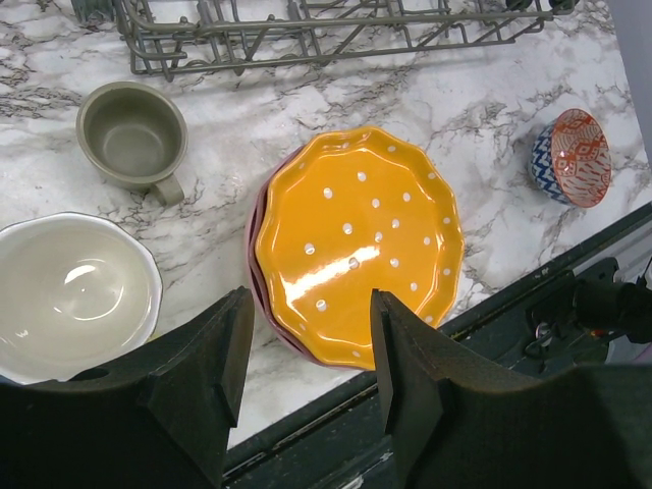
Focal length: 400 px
Input: How far is the grey mug from the fingertips along the camera's axes (x right, y down, z forward)? Express x, y, z in millimetres as the signed offset from the fingertips to it.
Output: (-143, -103, 149)
